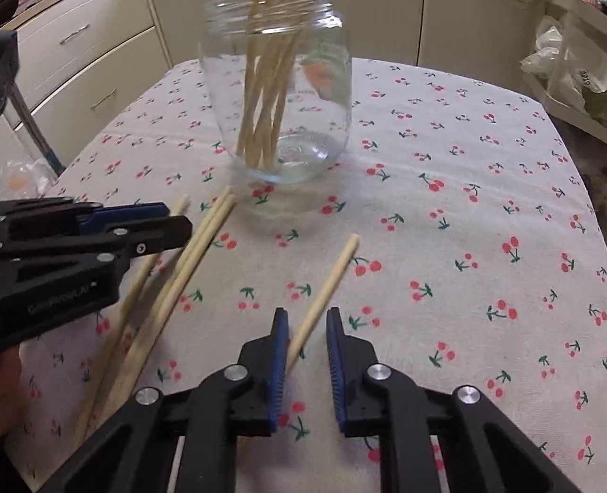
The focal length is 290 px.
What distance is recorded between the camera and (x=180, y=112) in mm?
260

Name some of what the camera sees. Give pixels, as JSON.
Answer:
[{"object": "glass jar", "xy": [277, 87]}]

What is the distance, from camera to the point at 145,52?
0.946m

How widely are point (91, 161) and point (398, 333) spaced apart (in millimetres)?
315

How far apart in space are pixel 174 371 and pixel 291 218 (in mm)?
105

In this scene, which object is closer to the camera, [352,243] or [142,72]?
[352,243]

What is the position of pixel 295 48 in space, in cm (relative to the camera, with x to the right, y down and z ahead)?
(-0.4, -9.3, 11.3)

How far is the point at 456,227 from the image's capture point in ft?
0.501

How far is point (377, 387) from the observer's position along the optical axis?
0.071 m

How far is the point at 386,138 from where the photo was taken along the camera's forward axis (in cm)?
20.4

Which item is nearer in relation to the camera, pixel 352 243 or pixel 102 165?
pixel 352 243

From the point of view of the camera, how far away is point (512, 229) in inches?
5.79

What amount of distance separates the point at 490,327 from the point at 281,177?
0.149 meters

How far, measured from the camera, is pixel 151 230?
136 mm

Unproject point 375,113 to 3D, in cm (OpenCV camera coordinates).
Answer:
(6.1, -11.4, 22.5)

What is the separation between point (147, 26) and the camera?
878 mm

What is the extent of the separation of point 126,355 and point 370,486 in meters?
0.134

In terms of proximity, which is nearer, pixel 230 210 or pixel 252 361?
pixel 252 361
